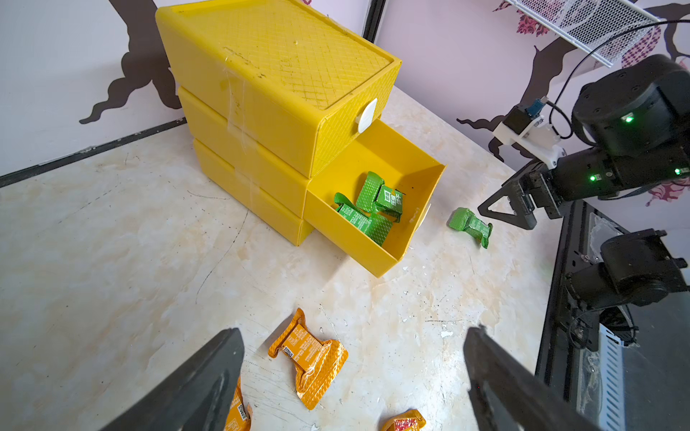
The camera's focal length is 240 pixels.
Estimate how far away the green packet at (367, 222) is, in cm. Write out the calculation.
Real span ≈ 8.1 cm
Opposite edges: (335, 202), (387, 234)
Span in the image = √((387 − 335)² + (234 − 202)²) = 61 px
Distance from the camera = focal length × real span / span in the image = 240 × 8.1 / 61 = 31.9 cm
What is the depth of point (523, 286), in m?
0.447
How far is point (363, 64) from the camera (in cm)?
28.3
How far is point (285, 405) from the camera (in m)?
0.268
